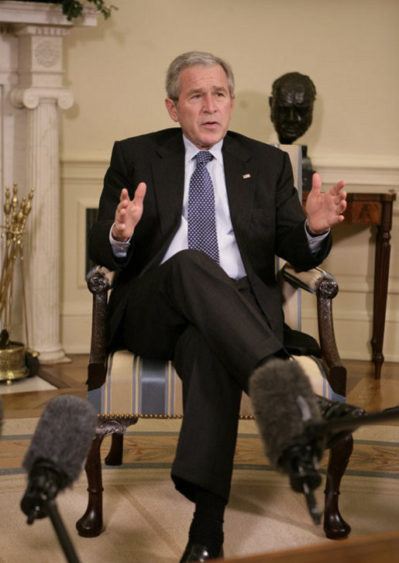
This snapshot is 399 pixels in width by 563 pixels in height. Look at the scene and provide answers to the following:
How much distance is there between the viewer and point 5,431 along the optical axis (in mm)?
2971

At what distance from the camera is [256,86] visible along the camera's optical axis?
4.21 m

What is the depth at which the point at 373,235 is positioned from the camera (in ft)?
14.0

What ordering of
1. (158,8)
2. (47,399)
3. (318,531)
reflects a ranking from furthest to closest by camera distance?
1. (158,8)
2. (47,399)
3. (318,531)

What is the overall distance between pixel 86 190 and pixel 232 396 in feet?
8.34

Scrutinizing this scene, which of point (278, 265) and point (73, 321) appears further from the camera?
point (73, 321)

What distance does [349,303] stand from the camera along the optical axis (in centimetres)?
432

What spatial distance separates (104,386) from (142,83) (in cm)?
246

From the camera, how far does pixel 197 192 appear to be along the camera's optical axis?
2.48 metres

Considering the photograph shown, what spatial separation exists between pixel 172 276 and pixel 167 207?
468 millimetres

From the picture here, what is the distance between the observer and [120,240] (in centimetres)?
226

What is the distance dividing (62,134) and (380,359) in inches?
78.4

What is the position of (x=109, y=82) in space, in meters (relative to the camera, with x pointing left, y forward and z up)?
(0.47, 4.20, 1.04)

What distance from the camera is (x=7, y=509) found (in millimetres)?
2299

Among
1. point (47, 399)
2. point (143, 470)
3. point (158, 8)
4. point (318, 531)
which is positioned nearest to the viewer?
point (318, 531)

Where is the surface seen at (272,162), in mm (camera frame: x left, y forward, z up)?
(-235, 2600, 385)

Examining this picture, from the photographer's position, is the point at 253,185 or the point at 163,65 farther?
the point at 163,65

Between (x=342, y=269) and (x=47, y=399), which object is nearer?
(x=47, y=399)

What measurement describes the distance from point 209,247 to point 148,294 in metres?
0.35

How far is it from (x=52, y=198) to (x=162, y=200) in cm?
167

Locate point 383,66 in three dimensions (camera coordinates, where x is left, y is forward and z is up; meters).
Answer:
(-0.96, 4.18, 1.12)

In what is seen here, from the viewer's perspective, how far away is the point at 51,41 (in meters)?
3.90

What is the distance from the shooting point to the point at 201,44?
4.20 m
